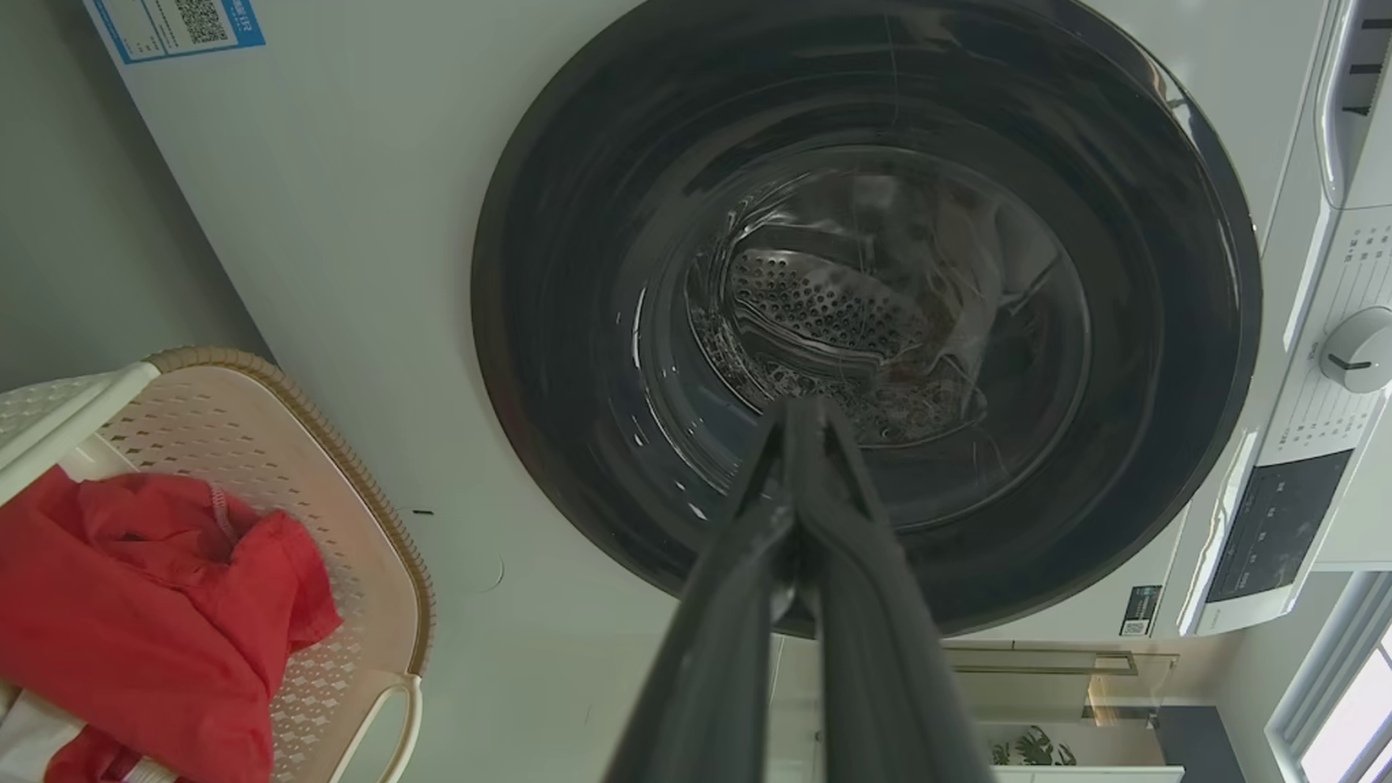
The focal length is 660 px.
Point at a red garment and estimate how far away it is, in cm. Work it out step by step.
Pixel: (132, 592)
Edges: (84, 721), (224, 497)
Span in pixels = √((224 − 84)² + (721 − 497)²) = 264 px
Actual span ≈ 14.8 cm
Depth = focal length × actual span / span in pixels = 660 × 14.8 / 264 = 37.0 cm
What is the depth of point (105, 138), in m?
0.413
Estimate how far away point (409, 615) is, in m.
0.472
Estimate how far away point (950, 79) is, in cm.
33.6
